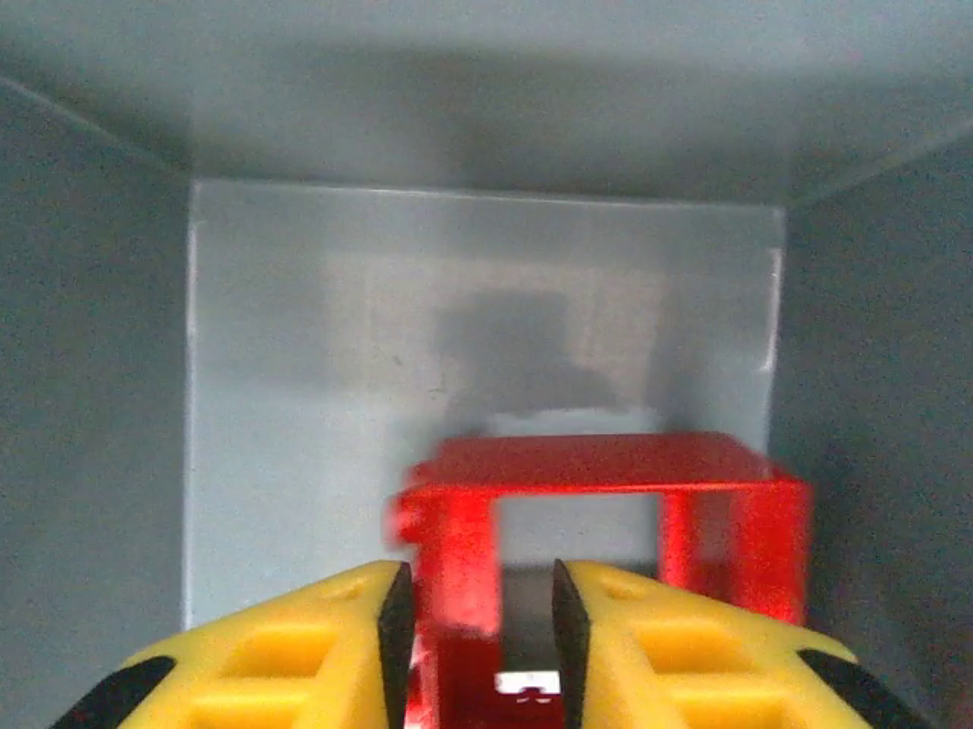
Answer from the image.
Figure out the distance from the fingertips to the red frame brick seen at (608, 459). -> 3.0 centimeters
